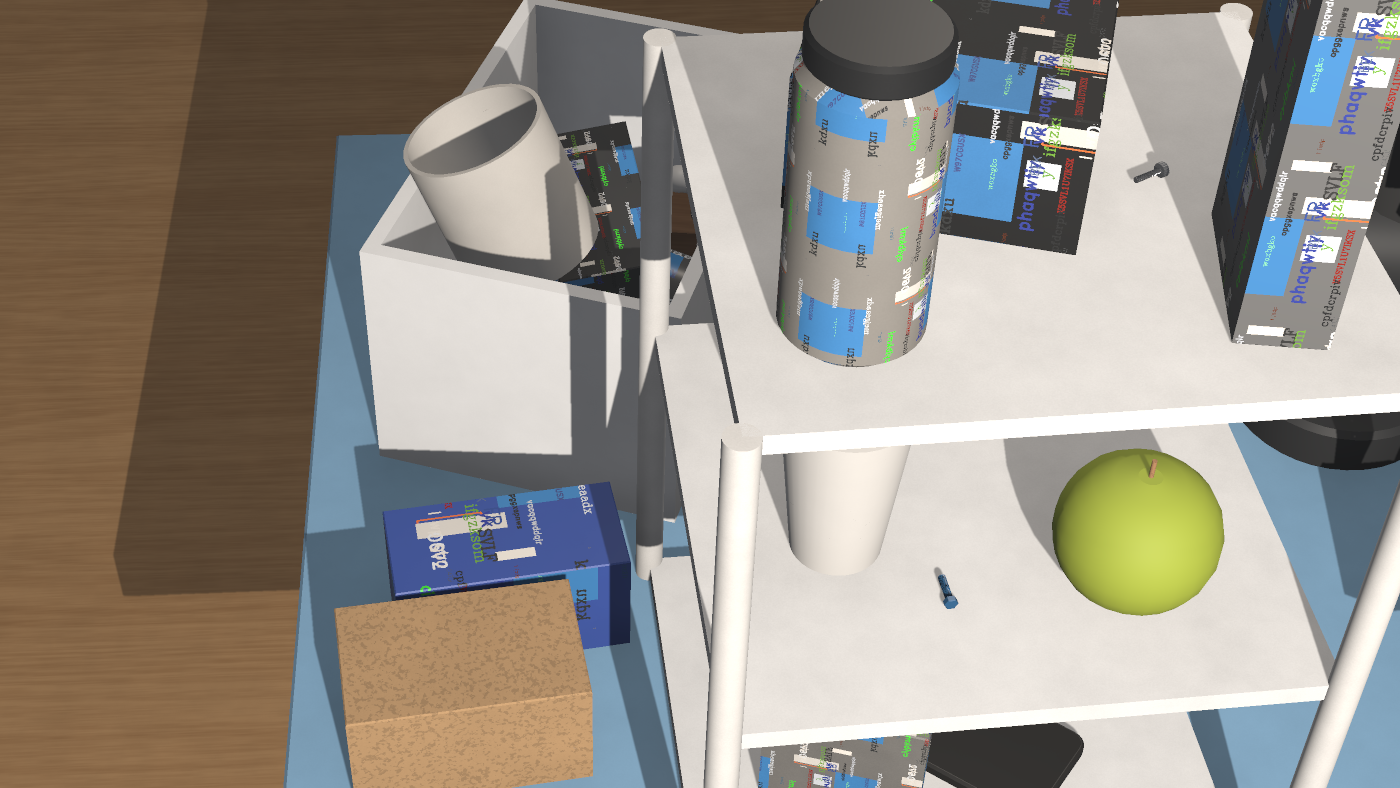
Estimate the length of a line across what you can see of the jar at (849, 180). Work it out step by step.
Real size ≈ 6.1 cm
Edges: (786, 176), (945, 187)
Size in the image = √((945 − 786)² + (187 − 176)²) = 159 px
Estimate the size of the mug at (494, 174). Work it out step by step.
Real size ≈ 12.9 cm
Edges: (456, 97), (546, 278)
Size in the image = √((546 − 456)² + (278 − 97)²) = 202 px
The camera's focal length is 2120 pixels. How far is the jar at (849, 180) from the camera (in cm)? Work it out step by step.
Depth = focal length × real size / size in the image = 2120 × 6.1 / 159 = 81.3 cm
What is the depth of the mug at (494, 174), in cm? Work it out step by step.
Depth = focal length × real size / size in the image = 2120 × 12.9 / 202 = 135.4 cm
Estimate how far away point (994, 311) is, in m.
0.900
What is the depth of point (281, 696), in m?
2.251
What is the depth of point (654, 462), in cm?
123.6
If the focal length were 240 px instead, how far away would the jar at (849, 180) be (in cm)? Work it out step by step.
Depth = focal length × real size / size in the image = 240 × 6.1 / 159 = 9.2 cm
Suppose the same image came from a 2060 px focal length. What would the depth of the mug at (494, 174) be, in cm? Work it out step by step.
Depth = focal length × real size / size in the image = 2060 × 12.9 / 202 = 131.6 cm
